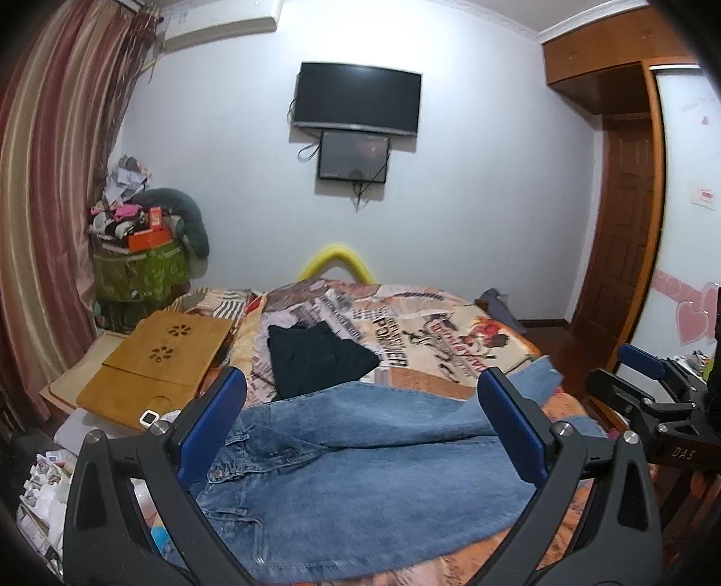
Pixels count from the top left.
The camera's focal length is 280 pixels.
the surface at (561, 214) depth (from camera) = 174 centimetres
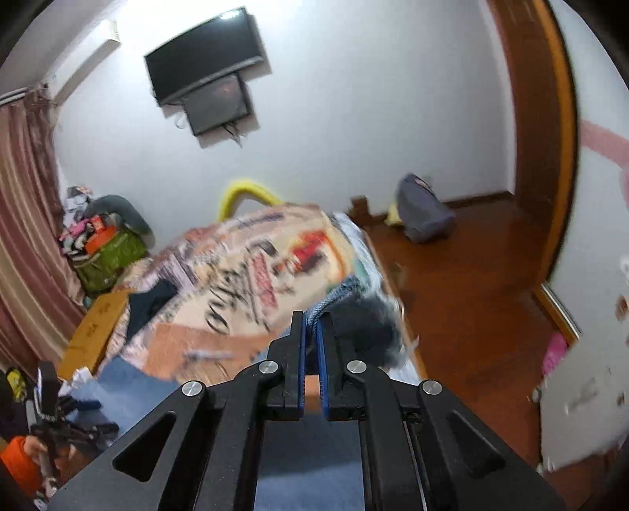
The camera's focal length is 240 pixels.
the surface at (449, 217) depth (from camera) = 127 centimetres
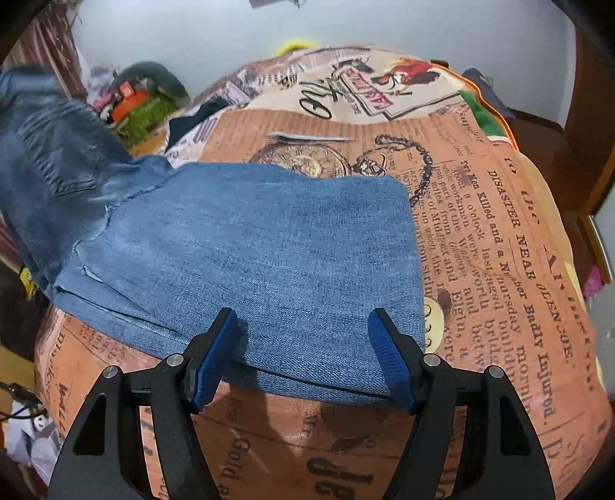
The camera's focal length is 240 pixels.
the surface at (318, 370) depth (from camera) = 10 centimetres
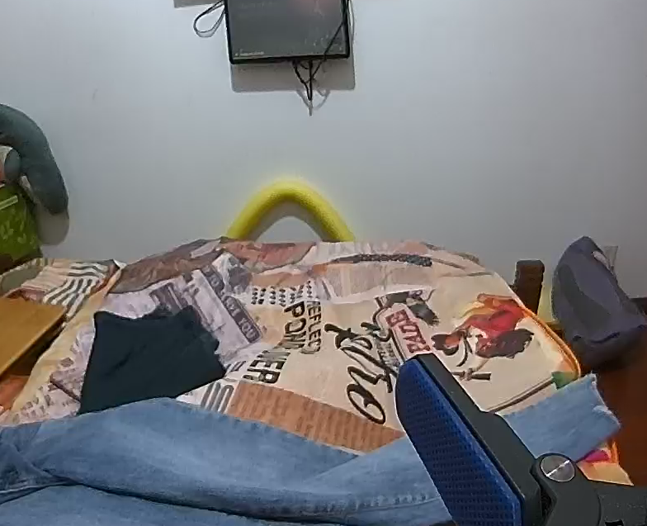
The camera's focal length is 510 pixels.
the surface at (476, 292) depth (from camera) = 87 centimetres
